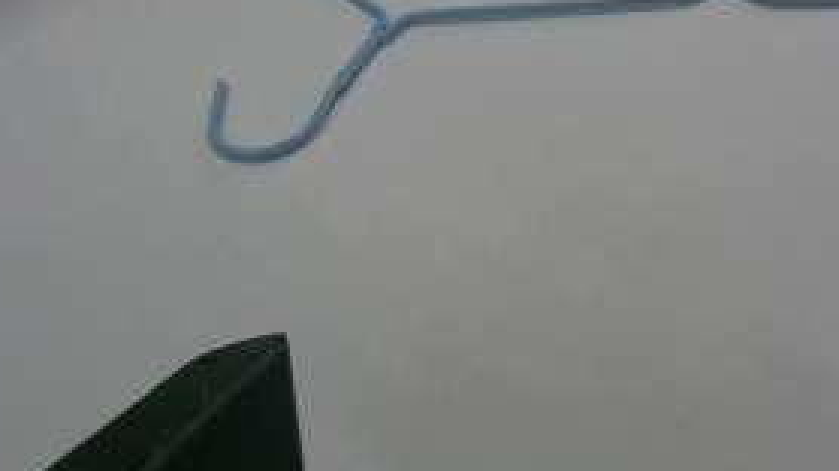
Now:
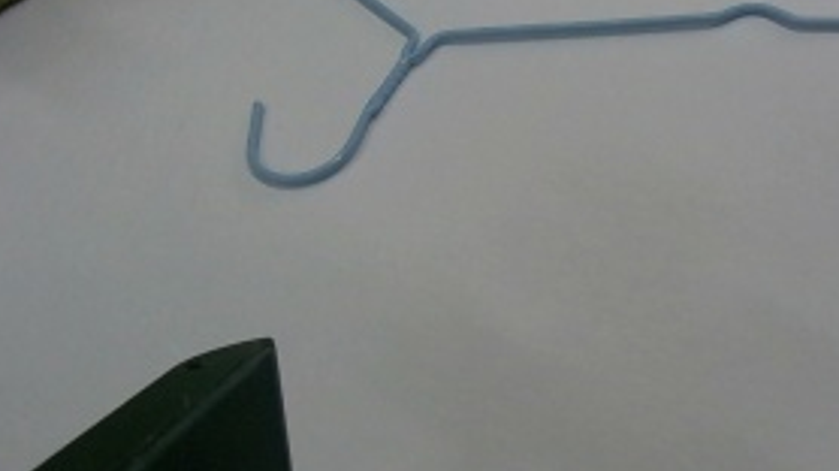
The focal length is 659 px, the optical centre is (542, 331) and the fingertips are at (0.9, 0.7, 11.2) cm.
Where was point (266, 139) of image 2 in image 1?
[229, 116]
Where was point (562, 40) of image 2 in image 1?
[534, 19]
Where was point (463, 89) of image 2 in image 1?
[434, 68]
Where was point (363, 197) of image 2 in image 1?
[330, 173]
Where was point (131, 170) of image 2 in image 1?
[89, 148]
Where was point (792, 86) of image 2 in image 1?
[766, 60]
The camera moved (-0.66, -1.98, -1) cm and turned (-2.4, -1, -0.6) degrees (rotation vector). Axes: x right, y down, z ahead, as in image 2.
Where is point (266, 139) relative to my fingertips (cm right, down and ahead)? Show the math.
Same point in image 1: (229, 116)
Lens distortion: small
Without the rotation = (229, 116) rotated by (2.4, 1, 0.6) degrees = (241, 84)
Shift in y = 84 − 139 = -55 px
Pixels from centre = 84 − 331 = -247 px
Depth = (focal length × move down − pixels from centre × move ahead) ÷ shift = (659 × (-1.98) − (-247) × (-1)) ÷ (-55) = (-1304.82 − 247) ÷ (-55) = -1551.82 ÷ (-55) = 28.2 cm
Right of the camera = (x − centre x) × depth ÷ focal length = (266 − 542) × 28.2 ÷ 659 = -11.8 cm
Down from the camera = (y − centre y) × depth ÷ focal length = (139 − 331) × 28.2 ÷ 659 = -8.2 cm
From the fingertips = (right, down, depth) − fingertips = (-11.8, -8.2, 28.2) − (0.9, 0.7, 11.2) = (-12.7, -8.9, 17.0) cm
Between the fingers? no
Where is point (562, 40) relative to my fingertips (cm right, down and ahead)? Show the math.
Same point in image 1: (534, 19)
Lens distortion: small
Without the rotation = (534, 19) rotated by (2.4, 1, 0.6) degrees = (549, -15)
Shift in y = -15 − 40 = -55 px
Pixels from centre = -15 − 331 = -346 px
Depth = (focal length × move down − pixels from centre × move ahead) ÷ shift = (659 × (-1.98) − (-346) × (-1)) ÷ (-55) = (-1304.82 − 346) ÷ (-55) = -1650.82 ÷ (-55) = 30.0 cm
Right of the camera = (x − centre x) × depth ÷ focal length = (562 − 542) × 30.0 ÷ 659 = 0.9 cm
Down from the camera = (y − centre y) × depth ÷ focal length = (40 − 331) × 30.0 ÷ 659 = -13.2 cm
From the fingertips = (right, down, depth) − fingertips = (0.9, -13.2, 30.0) − (0.9, 0.7, 11.2) = (0.0, -13.9, 18.8) cm
Between the fingers? no
